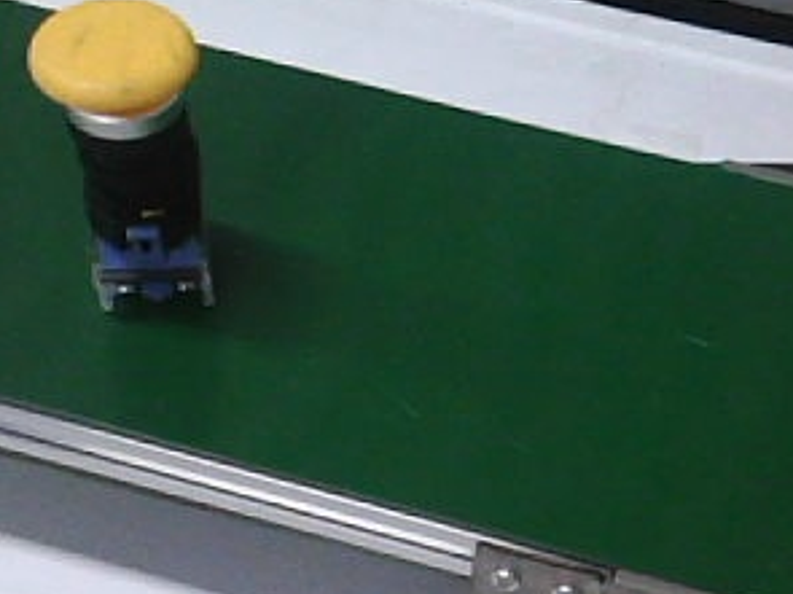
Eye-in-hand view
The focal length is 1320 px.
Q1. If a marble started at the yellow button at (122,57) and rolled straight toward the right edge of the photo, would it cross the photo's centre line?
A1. yes

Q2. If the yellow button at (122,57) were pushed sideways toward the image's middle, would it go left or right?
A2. right

